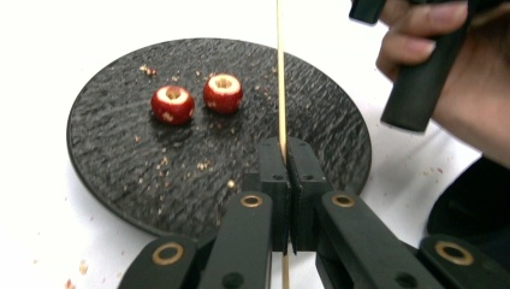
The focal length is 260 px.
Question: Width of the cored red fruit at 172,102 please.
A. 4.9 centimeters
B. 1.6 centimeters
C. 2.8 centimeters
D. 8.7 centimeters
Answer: C

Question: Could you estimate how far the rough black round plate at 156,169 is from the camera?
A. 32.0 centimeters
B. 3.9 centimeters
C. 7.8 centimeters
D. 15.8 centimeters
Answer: D

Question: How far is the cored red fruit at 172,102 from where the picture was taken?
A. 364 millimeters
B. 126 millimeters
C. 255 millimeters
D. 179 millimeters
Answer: D

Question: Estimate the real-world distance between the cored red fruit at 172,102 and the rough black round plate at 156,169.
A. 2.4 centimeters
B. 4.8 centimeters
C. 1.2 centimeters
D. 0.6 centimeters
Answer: B

